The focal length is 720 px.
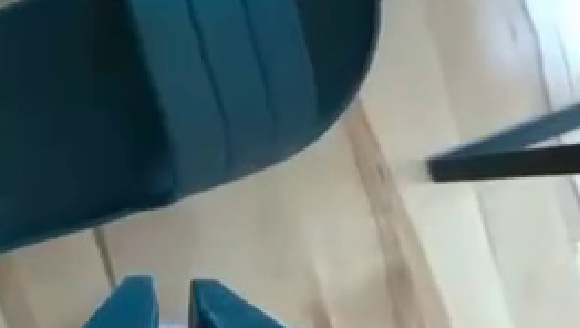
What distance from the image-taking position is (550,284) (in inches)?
14.78

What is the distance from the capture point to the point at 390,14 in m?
0.344

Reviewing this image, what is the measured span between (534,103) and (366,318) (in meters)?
0.133

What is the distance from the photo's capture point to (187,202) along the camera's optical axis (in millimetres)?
295

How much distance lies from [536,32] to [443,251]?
11.6 cm

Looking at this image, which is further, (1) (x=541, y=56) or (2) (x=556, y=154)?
(1) (x=541, y=56)

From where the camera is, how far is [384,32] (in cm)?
34.2

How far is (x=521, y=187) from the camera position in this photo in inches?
14.61

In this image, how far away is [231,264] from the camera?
0.990ft

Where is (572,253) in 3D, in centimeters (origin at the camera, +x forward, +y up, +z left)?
(38.2, -4.3, -13.1)

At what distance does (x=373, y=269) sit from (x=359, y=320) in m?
0.023

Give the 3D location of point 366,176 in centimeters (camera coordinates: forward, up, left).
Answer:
(33.4, -0.5, -3.1)

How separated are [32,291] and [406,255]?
167 millimetres

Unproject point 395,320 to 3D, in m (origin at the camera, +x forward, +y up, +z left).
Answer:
(0.336, -0.069, -0.044)

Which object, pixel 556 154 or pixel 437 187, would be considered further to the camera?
pixel 437 187

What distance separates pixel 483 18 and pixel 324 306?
0.155 metres

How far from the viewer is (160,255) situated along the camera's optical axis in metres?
0.287

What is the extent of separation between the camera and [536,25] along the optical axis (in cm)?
38.0

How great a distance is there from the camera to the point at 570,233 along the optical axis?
1.255ft

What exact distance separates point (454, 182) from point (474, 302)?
56 mm
